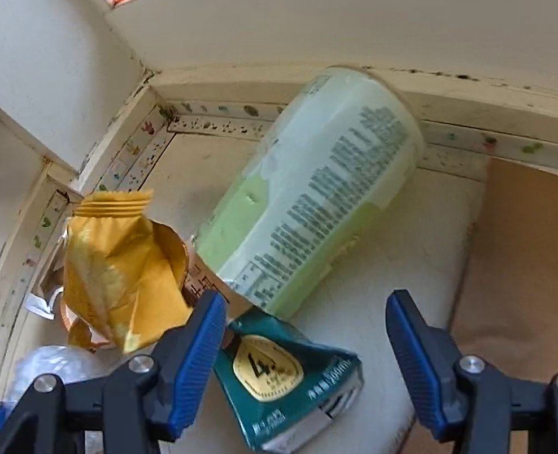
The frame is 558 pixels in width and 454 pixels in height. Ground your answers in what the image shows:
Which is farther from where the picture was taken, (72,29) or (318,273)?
(72,29)

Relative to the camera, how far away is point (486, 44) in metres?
0.115

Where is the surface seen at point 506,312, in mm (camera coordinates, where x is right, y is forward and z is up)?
(94, 120, -38)

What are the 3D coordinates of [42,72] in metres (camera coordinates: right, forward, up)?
(-0.171, 0.185, 0.104)

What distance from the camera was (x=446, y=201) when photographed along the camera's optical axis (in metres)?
0.160

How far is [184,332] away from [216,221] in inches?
2.17

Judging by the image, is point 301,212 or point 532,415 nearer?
point 532,415

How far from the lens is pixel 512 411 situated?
61 millimetres

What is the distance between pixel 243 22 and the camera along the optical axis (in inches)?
6.65

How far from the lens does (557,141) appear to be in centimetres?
12.6

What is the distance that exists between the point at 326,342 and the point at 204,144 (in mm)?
168

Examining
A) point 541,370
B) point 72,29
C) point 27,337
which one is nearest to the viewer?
point 541,370

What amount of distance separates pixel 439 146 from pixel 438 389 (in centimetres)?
14.2

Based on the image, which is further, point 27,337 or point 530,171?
point 27,337

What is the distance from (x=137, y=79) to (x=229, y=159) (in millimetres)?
115

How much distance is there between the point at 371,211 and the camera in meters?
0.140

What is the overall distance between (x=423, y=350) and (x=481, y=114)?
120mm

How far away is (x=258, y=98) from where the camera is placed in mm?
216

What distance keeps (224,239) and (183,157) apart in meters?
0.143

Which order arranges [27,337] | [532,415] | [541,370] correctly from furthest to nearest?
[27,337] → [541,370] → [532,415]

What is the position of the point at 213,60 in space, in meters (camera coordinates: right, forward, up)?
(-0.046, 0.212, 0.111)

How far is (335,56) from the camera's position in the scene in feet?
0.547

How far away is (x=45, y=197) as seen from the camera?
281 mm
